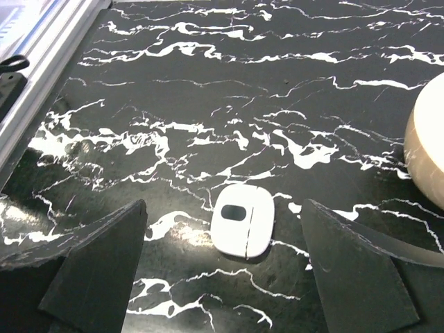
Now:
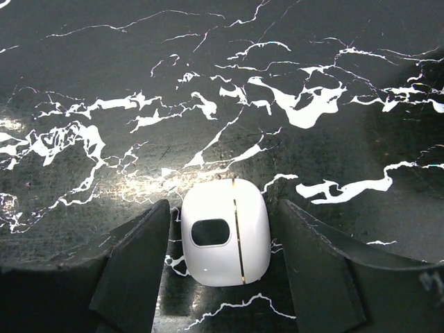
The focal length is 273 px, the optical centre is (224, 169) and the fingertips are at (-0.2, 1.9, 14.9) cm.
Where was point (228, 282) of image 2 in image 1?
[234, 250]
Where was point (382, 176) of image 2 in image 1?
[351, 210]
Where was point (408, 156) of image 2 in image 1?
[373, 201]
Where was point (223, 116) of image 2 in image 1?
[251, 149]
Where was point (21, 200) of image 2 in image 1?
[105, 171]
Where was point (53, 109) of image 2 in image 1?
[143, 122]
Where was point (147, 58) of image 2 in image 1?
[211, 105]
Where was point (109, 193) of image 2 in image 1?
[163, 180]
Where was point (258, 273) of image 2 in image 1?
[257, 251]
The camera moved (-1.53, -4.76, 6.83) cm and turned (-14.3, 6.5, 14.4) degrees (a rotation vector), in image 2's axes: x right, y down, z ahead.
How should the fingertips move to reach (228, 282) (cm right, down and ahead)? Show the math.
Same point in image 1: (234, 250)
Lens distortion: small
Without the rotation = (234, 250) rotated by (14.3, -6.5, -14.4) degrees = (214, 179)
Parallax in y = 179 − 282 = -103 px
Pixels from centre = 179 − 169 = 10 px
Depth = (focal length × move down − pixels from centre × move ahead) / parallax = (273 × (-4.76) − 10 × 6.83) / (-103) = (-1299.48 − 68.3) / (-103) = -1367.78 / (-103) = 13.3 cm
Right of the camera = (x − centre x) × depth / focal length = (228 − 224) × 13.3 / 273 = 0.2 cm
Down from the camera = (y − centre y) × depth / focal length = (282 − 169) × 13.3 / 273 = 5.5 cm
Offset = (right, down, depth) − fingertips = (0.2, 5.5, 13.3) − (-0.2, 1.9, 14.9) = (0.4, 3.6, -1.6) cm
Would closing now pinch that exact spot? maybe
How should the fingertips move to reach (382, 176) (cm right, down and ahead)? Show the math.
Same point in image 1: (351, 210)
Lens distortion: small
Without the rotation = (351, 210) rotated by (14.3, -6.5, -14.4) degrees = (314, 114)
Parallax in x = 314 − 382 = -68 px
Pixels from centre = 314 − 224 = 90 px
Depth = (focal length × move right − pixels from centre × move ahead) / parallax = (273 × (-1.53) − 90 × 6.83) / (-68) = (-417.69 − 614.7) / (-68) = -1032.39 / (-68) = 15.2 cm
Right of the camera = (x − centre x) × depth / focal length = (382 − 224) × 15.2 / 273 = 8.8 cm
Down from the camera = (y − centre y) × depth / focal length = (176 − 169) × 15.2 / 273 = 0.4 cm
Offset = (right, down, depth) − fingertips = (8.8, 0.4, 15.2) − (-0.2, 1.9, 14.9) = (9.0, -1.5, 0.3) cm
Would closing now pinch that exact spot? no
